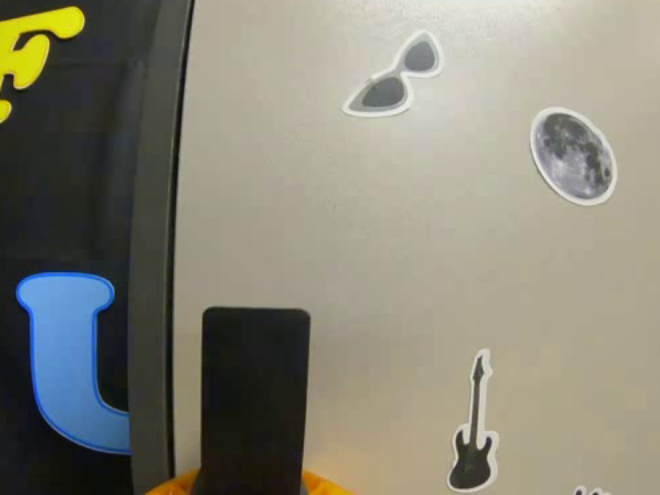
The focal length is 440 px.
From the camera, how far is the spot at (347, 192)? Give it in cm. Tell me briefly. The spot at (347, 192) is at a depth of 15.1 centimetres.
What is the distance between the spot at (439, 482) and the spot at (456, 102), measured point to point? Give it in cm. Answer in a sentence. Measured point to point, the spot at (439, 482) and the spot at (456, 102) are 16.5 centimetres apart.
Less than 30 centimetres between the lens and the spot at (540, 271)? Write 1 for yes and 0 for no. 1
